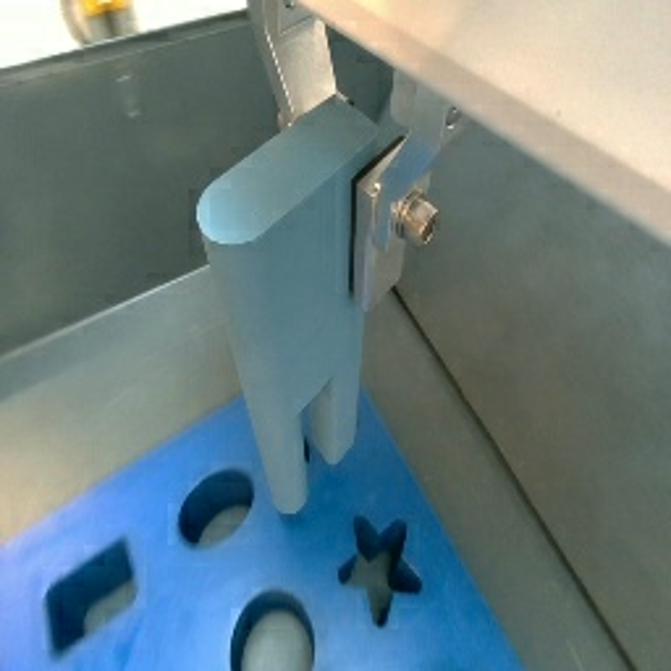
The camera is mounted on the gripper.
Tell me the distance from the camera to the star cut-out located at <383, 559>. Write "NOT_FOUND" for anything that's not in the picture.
Roughly 27.3 cm.
